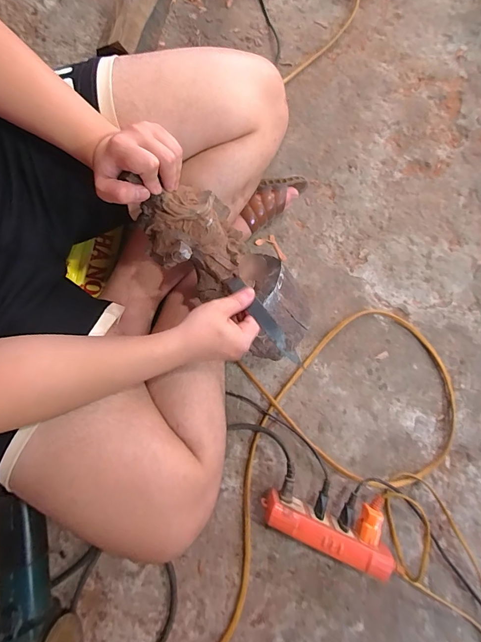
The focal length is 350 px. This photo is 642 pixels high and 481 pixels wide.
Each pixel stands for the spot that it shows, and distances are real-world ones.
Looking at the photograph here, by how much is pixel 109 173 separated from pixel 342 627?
705 millimetres

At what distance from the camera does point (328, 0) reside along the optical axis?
0.671 metres

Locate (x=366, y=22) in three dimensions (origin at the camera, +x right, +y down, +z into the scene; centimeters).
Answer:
(27.5, -65.5, 67.3)

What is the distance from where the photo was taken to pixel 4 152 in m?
0.378

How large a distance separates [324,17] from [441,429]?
0.854 meters

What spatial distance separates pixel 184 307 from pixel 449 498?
1.733ft

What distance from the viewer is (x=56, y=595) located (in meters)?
0.582

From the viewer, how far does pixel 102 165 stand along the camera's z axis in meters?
0.343

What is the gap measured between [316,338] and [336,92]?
20.19 inches

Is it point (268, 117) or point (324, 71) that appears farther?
point (324, 71)

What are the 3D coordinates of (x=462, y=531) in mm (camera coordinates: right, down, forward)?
(351, 322, 616)

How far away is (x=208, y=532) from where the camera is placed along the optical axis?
1.978ft

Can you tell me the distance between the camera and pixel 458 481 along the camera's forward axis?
626mm

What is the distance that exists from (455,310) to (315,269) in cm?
26.3

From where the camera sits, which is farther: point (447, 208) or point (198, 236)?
point (447, 208)

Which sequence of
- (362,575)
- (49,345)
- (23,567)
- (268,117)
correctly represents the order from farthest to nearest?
(362,575)
(23,567)
(268,117)
(49,345)

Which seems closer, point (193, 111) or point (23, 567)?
point (193, 111)

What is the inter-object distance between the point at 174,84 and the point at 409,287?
1.729 ft

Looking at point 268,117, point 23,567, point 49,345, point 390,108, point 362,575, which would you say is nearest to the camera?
point 49,345

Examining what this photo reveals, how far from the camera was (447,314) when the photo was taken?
2.113 ft

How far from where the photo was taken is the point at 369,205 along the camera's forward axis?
663 millimetres

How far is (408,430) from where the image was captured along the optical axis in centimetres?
62.6

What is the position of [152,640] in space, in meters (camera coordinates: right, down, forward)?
(-0.130, 0.455, 0.588)
